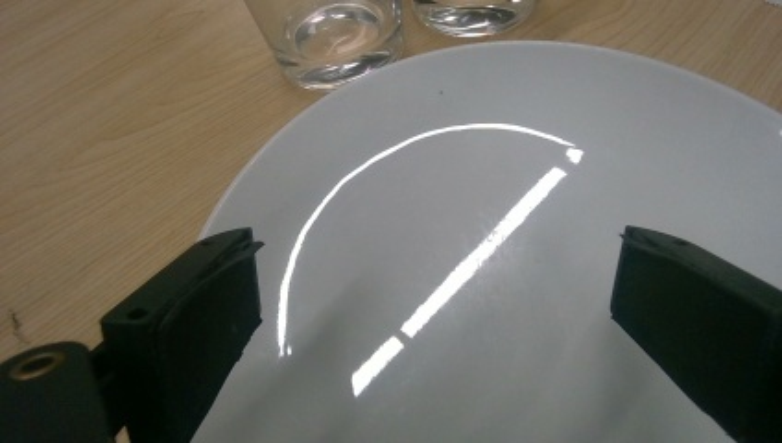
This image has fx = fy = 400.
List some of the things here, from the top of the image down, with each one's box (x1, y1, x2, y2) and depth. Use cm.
clear drinking glass: [245, 0, 404, 90], 18.5 cm
white plate: [196, 42, 782, 443], 13.8 cm

